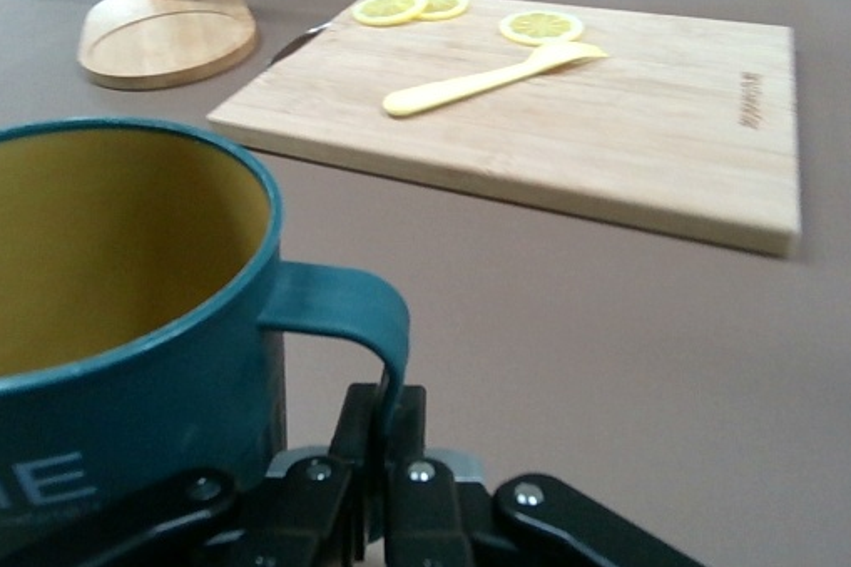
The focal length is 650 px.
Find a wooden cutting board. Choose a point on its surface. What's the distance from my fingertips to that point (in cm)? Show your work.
Where the fingertips would meet: pixel (385, 448), depth ≈ 16.4 cm
Wooden cutting board: pixel (667, 136), depth ≈ 35.2 cm
Forward = object depth - fingertip depth = 35.2 - 16.4 = 18.8 cm
Right of the fingertips ≈ 14.2 cm
Down from the fingertips ≈ -9.9 cm
Distance = sqrt(forward^2 + right^2 + down^2) = sqrt(18.8^2 + 14.2^2 + (-9.9)^2) = 25.6 cm
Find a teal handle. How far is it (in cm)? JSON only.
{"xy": [315, 300], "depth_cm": 11.9}
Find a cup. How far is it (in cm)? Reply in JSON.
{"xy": [92, 291], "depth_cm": 15.8}
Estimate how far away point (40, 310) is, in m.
0.15
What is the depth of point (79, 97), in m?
0.47
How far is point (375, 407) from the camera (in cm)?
14.5
